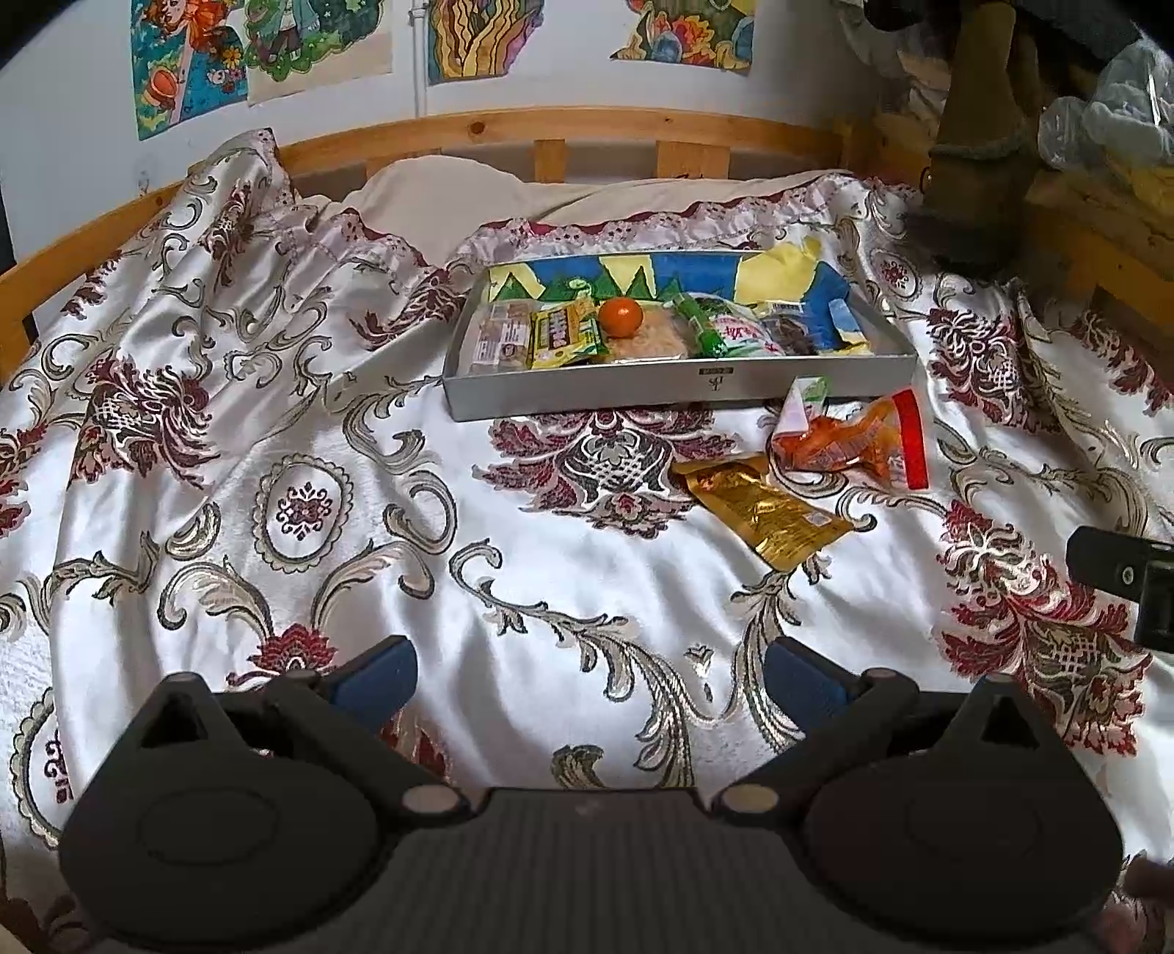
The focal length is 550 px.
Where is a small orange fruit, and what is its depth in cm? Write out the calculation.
Pixel: (621, 318)
Endpoints: (597, 318), (643, 318)
Size in pixels = 643 - 597 = 46 px
Actual size ≈ 3.5 cm
Distance = focal length * actual size / size in pixels = 550 * 3.5 / 46 = 41.8 cm
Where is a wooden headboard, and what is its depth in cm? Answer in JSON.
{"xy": [514, 129], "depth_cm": 67.0}
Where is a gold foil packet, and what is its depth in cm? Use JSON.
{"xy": [764, 511], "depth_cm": 30.6}
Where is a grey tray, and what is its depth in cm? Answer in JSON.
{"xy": [588, 390], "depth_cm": 36.5}
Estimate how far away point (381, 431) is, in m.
0.359
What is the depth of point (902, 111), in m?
0.583
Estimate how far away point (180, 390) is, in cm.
34.1
